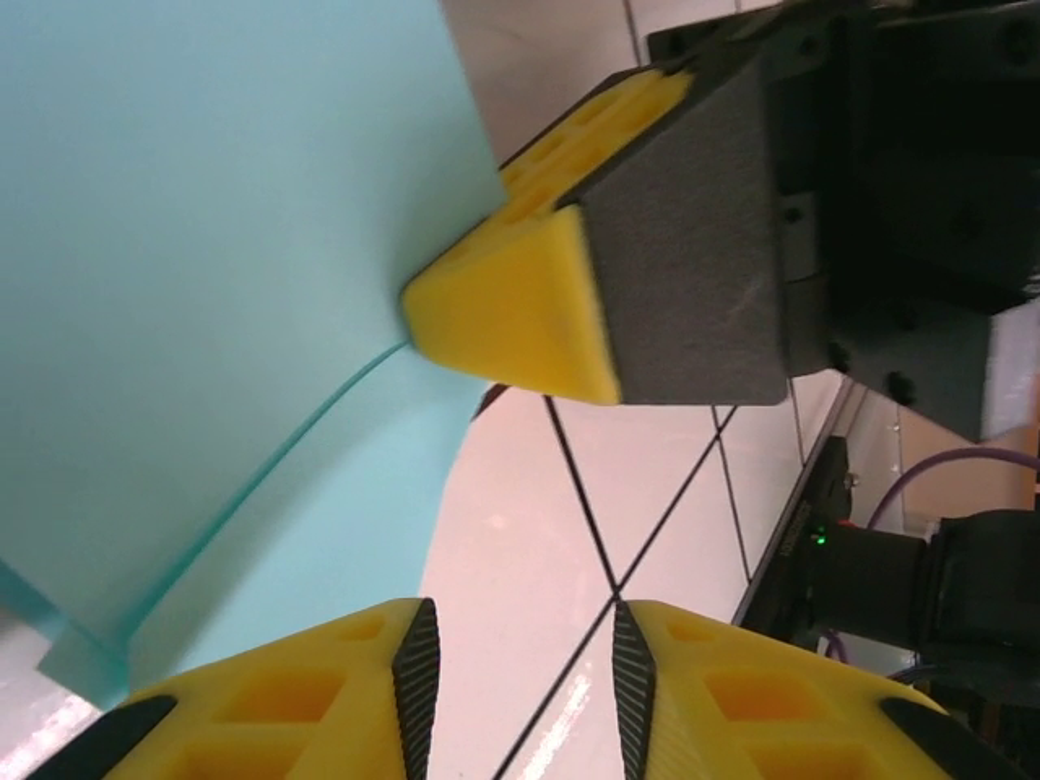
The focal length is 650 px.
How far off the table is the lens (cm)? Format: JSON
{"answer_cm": 12.0}
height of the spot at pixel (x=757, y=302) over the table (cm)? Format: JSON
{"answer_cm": 8.0}
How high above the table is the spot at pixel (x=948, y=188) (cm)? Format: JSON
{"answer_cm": 10.6}
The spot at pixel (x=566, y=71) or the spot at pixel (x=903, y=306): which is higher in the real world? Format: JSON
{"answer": "spot at pixel (x=903, y=306)"}
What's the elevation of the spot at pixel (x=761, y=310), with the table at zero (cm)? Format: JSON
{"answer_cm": 8.0}
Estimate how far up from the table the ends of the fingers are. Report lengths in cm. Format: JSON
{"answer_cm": 6.3}
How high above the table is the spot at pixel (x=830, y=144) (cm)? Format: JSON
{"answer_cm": 8.7}
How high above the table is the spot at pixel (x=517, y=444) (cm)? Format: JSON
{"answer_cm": 0.0}
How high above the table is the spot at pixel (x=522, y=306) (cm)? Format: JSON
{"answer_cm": 5.1}
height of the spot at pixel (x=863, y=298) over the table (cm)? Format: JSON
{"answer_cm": 9.2}
